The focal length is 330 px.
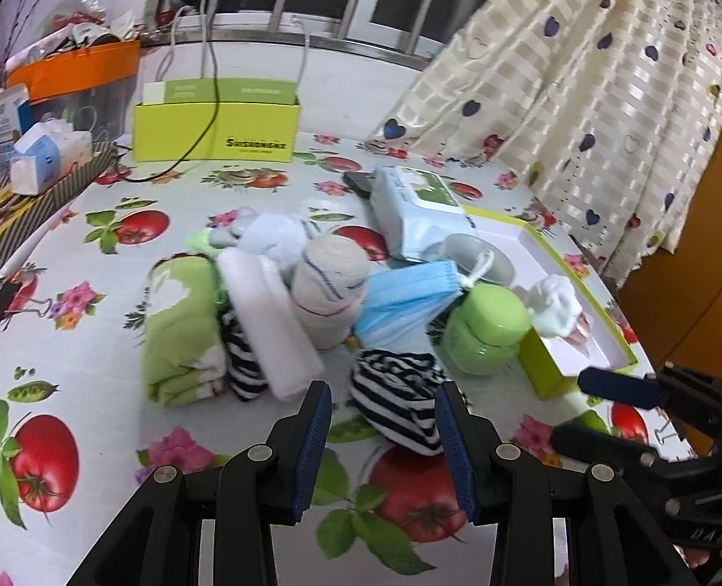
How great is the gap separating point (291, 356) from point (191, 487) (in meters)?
0.116

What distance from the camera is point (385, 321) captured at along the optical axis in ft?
0.757

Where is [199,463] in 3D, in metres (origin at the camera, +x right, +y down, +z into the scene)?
(-0.091, 0.093, 0.147)

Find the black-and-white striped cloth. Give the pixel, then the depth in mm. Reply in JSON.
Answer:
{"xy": [401, 397], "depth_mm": 181}

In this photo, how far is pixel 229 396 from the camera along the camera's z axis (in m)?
0.183

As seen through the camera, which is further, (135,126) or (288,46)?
(288,46)

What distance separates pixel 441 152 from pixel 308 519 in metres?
0.726

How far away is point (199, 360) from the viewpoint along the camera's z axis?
0.160 meters

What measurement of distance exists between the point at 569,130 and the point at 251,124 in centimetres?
67.7

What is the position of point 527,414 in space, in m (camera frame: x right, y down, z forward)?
(0.132, 0.096, 0.221)

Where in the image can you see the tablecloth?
(90,385)

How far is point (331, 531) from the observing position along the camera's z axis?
13.6 centimetres

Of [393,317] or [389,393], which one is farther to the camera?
[393,317]

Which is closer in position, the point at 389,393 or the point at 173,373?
the point at 173,373

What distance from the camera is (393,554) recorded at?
0.131m

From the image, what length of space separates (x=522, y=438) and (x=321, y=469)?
148mm

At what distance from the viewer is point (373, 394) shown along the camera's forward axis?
0.191m

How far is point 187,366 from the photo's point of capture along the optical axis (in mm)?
155

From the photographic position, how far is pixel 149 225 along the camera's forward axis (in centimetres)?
29.0
